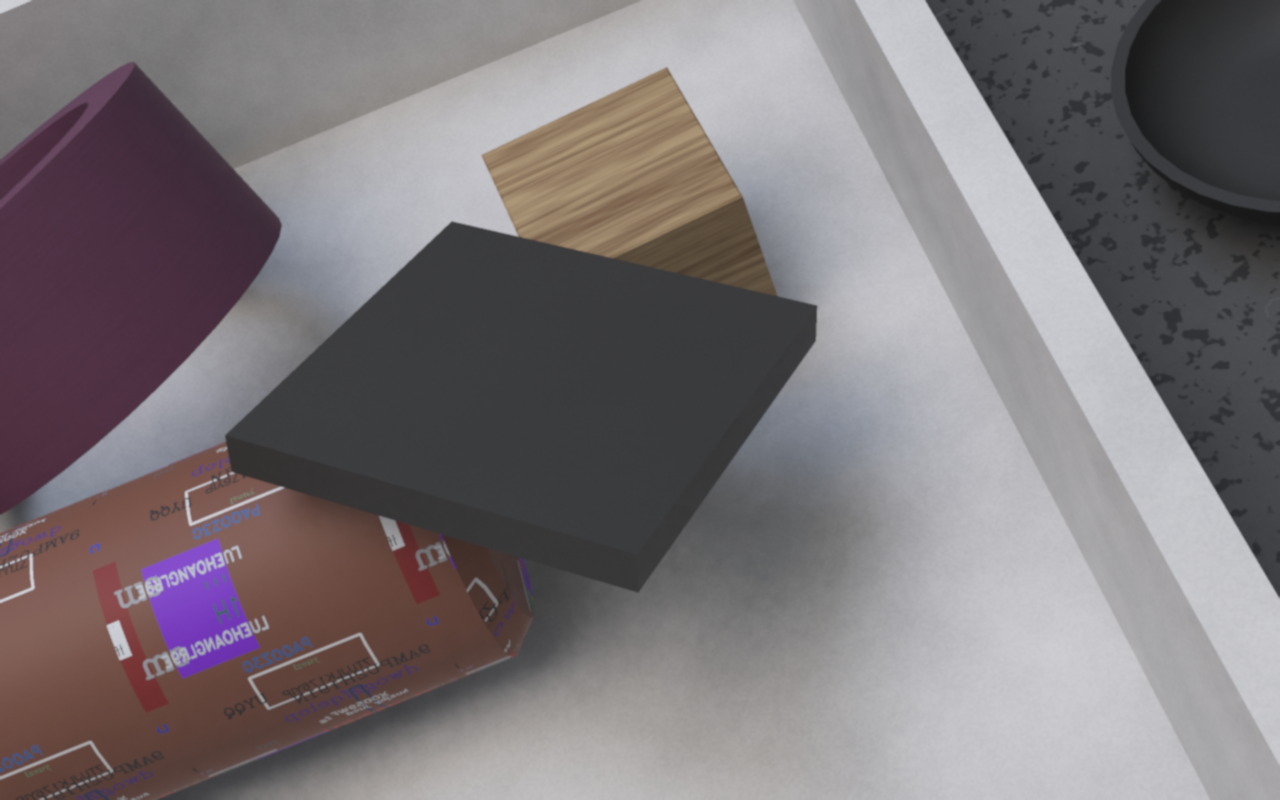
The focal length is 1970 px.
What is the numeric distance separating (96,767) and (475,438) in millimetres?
102

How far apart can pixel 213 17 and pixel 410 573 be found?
0.19m

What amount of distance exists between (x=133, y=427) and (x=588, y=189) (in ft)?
0.45

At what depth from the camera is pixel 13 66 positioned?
1.600 ft

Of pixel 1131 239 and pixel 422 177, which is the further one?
pixel 422 177

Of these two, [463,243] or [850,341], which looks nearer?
[463,243]

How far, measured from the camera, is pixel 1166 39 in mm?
451

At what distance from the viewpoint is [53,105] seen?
499 millimetres

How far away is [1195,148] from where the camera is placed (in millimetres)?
441

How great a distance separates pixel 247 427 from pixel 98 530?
0.152ft

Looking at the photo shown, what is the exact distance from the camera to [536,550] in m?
0.34

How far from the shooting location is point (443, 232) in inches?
16.26

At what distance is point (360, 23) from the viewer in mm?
506

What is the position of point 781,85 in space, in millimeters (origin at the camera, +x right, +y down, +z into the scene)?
(35, -78, 492)

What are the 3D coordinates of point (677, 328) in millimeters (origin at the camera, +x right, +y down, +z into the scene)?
(7, -14, 382)

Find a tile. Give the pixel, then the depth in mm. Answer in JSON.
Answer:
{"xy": [531, 401], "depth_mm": 363}

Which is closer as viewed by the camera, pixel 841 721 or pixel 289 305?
pixel 841 721

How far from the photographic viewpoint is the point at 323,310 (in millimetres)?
489
